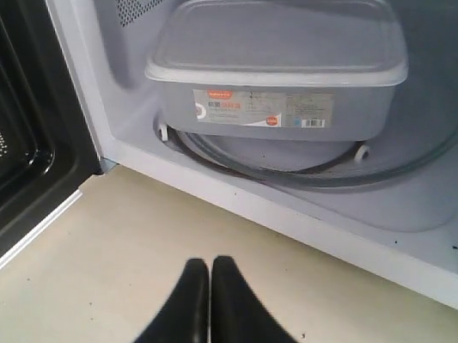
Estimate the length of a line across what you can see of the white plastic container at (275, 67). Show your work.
Actual size ≈ 17.9 cm
Edges: (145, 68), (407, 68)
Size in the image = 407 - 145 = 262 px
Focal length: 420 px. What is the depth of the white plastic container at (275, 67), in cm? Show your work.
Depth = focal length · actual size / size in the image = 420 · 17.9 / 262 = 28.7 cm
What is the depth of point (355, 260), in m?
0.294
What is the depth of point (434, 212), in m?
0.281
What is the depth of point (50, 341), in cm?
28.6
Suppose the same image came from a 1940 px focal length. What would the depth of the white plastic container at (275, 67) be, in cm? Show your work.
Depth = focal length · actual size / size in the image = 1940 · 17.9 / 262 = 132.5 cm
